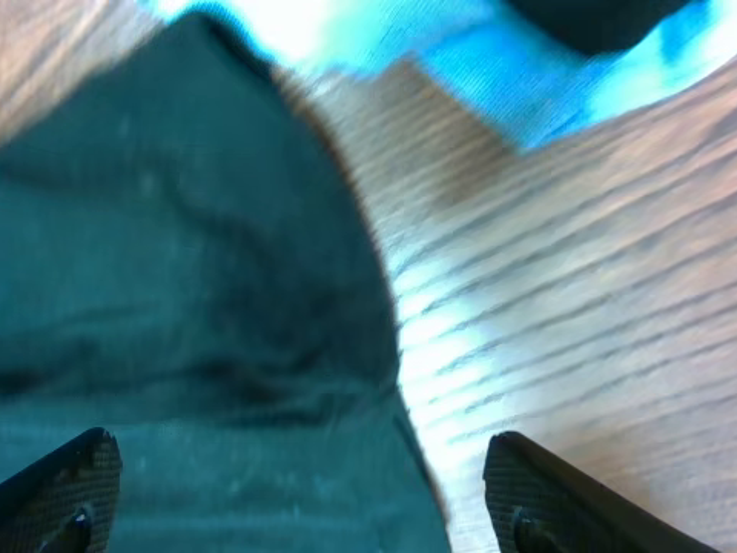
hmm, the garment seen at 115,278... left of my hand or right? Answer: left
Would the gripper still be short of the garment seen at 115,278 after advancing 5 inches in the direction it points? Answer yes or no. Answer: no
